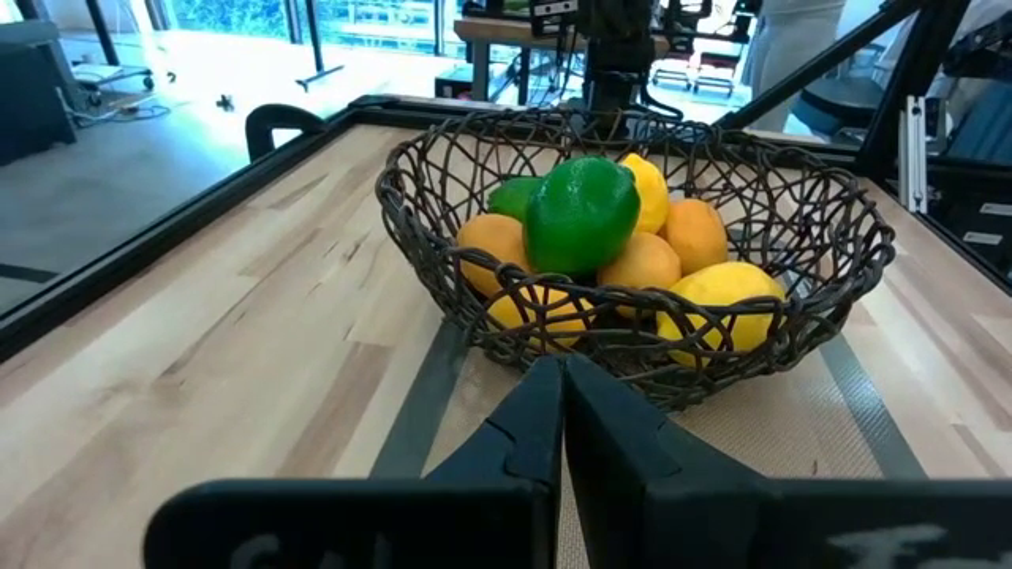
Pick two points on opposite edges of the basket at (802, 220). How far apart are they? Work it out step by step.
Physical size ~ 25.9 cm
Opposite edges: (379, 181), (850, 311)
Size in pixels = sqrt((850 - 379)**2 + (311 - 181)**2) = 489 px
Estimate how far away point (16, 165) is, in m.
2.66
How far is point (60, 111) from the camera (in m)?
2.93
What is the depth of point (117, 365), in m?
0.32
